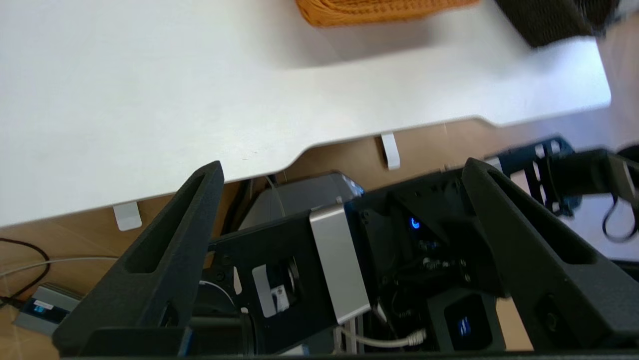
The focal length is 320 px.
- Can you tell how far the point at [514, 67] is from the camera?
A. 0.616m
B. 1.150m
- A.
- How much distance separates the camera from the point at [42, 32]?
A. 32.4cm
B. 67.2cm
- A.
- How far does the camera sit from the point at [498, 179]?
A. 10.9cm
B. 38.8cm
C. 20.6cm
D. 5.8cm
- A.
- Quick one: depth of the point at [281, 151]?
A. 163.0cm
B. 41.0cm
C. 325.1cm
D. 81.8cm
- B.
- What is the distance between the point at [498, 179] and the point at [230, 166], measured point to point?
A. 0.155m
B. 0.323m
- B.
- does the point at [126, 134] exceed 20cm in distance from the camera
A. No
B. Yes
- B.
